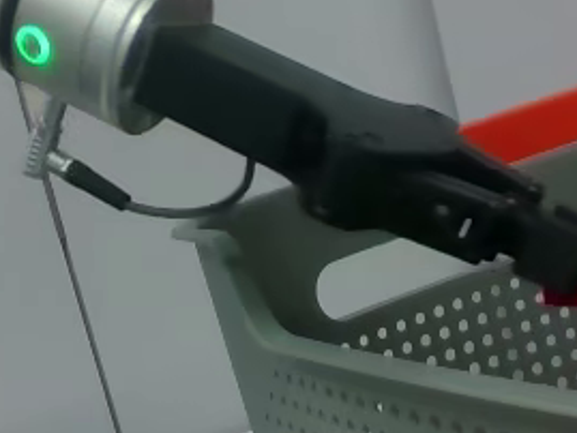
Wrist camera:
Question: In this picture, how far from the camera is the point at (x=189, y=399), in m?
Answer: 0.893 m

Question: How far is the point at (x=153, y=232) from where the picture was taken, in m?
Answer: 0.874 m

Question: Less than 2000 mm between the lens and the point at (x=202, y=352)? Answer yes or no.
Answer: yes

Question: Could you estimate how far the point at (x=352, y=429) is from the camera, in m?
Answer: 0.424 m

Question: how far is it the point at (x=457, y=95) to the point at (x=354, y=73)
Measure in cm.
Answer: 7.2 cm

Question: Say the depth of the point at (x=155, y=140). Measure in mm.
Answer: 869 mm

